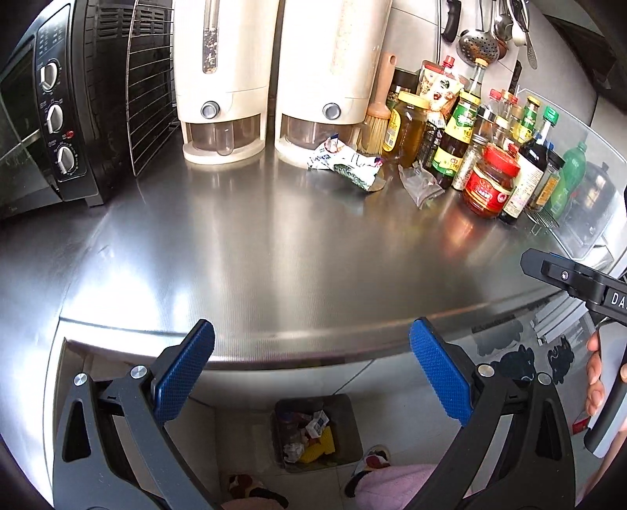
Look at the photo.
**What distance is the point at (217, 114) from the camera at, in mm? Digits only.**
281

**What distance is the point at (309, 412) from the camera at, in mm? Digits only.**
611

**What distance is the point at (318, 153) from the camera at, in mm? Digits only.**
341

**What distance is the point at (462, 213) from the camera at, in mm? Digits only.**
339

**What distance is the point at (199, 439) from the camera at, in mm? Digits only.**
466

